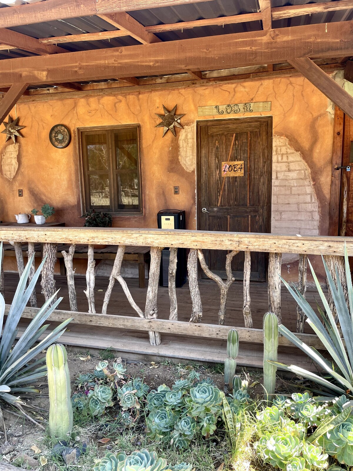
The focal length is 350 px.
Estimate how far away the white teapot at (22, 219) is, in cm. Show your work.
Opposite edges: (15, 216), (31, 215)
True size ≈ 26.3 cm
Size in pixels = √((31 − 15)² + (216 − 215)²) = 16 px
Depth = focal length × true size ÷ size in pixels = 350 × 26.3 ÷ 16 = 575.3 cm
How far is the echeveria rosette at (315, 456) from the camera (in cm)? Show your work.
Opposite edges: (314, 445), (314, 470)
True size ≈ 12.5 cm
Size in pixels = 470 − 445 = 25 px
Depth = focal length × true size ÷ size in pixels = 350 × 12.5 ÷ 25 = 175.0 cm
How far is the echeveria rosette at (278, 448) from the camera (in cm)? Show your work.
Opposite edges: (265, 431), (298, 456)
True size ≈ 20.4 cm
Size in pixels = √((298 − 265)² + (456 − 431)²) = 41 px
Depth = focal length × true size ÷ size in pixels = 350 × 20.4 ÷ 41 = 174.1 cm
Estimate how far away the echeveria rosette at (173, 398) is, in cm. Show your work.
Opposite edges: (173, 390), (173, 408)
True size ≈ 11.5 cm
Size in pixels = 408 − 390 = 18 px
Depth = focal length × true size ÷ size in pixels = 350 × 11.5 ÷ 18 = 223.6 cm
